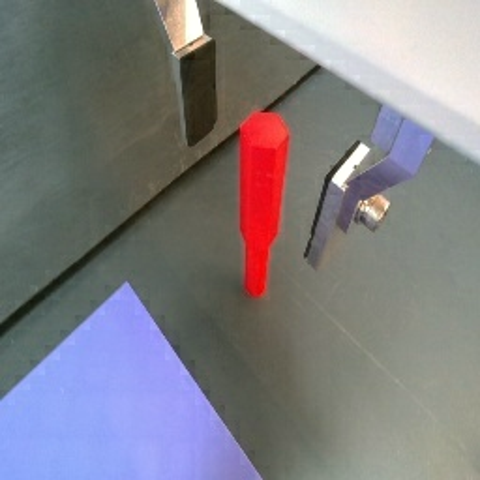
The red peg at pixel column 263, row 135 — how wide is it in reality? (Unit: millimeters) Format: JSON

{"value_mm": 20}

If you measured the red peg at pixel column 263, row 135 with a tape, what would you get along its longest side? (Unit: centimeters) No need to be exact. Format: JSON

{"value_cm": 10}

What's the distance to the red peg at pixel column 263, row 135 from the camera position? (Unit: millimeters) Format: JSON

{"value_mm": 130}

